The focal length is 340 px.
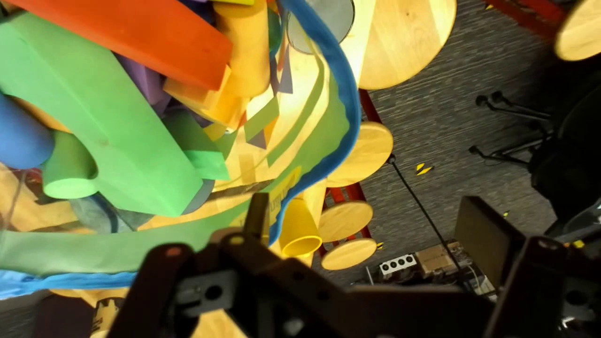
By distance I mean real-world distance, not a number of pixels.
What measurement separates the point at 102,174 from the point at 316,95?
0.558ft

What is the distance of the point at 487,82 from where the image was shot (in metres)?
2.672

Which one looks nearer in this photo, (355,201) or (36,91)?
(36,91)

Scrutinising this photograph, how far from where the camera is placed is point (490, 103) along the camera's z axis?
9.292ft

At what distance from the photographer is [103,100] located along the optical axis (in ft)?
0.720

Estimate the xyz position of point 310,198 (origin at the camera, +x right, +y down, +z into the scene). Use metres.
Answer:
(0.021, 0.066, 0.788)

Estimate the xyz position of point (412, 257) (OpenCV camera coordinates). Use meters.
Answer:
(1.804, 1.412, 5.577)

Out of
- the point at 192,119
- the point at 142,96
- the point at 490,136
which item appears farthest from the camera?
the point at 490,136

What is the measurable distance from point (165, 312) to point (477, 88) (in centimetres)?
304.7

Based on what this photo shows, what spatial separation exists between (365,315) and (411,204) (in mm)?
4234

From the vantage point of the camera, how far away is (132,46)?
0.629 ft

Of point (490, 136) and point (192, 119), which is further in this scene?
point (490, 136)

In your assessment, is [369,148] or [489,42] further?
[489,42]

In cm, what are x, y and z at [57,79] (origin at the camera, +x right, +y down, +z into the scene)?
(-14.0, -5.2, 19.9)

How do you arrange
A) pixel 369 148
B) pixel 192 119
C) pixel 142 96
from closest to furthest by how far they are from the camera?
1. pixel 142 96
2. pixel 192 119
3. pixel 369 148

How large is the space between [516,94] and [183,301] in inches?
132.94

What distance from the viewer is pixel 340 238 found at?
1.996 m

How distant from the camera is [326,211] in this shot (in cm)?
173.9

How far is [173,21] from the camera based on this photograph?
206 millimetres

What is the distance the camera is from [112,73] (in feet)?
0.727

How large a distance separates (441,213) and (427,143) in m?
1.541

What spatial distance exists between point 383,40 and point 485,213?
3.391 feet

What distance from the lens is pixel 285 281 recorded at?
87mm
